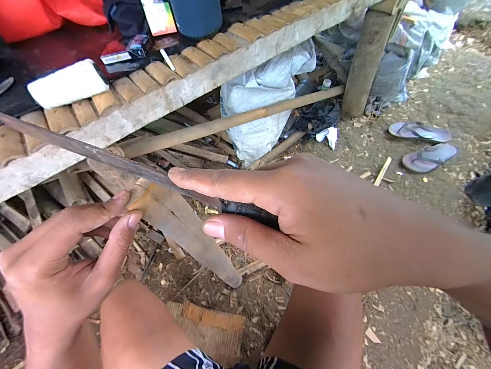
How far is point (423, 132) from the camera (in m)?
1.089
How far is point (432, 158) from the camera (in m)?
0.993
